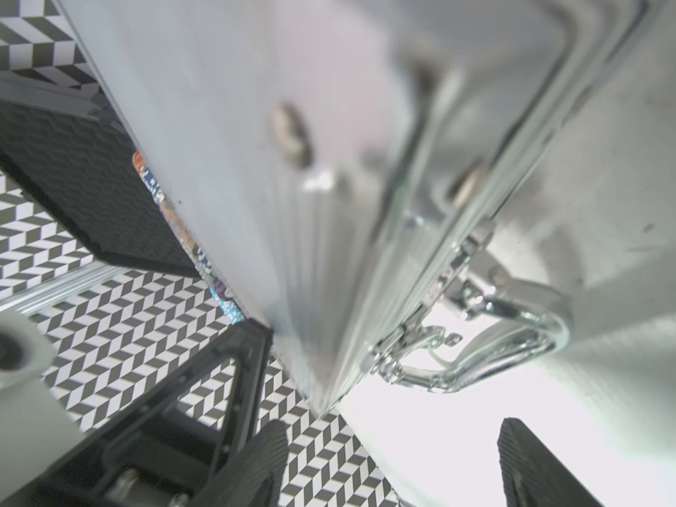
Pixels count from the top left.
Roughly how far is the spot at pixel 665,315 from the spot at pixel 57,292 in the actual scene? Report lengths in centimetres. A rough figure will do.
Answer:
roughly 89 cm
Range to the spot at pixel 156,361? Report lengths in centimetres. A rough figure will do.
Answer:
roughly 64 cm
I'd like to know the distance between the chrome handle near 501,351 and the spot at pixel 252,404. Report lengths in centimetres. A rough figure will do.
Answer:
roughly 11 cm
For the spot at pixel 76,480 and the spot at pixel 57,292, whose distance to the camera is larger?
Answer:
the spot at pixel 57,292
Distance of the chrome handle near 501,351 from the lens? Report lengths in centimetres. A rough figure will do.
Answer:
roughly 11 cm
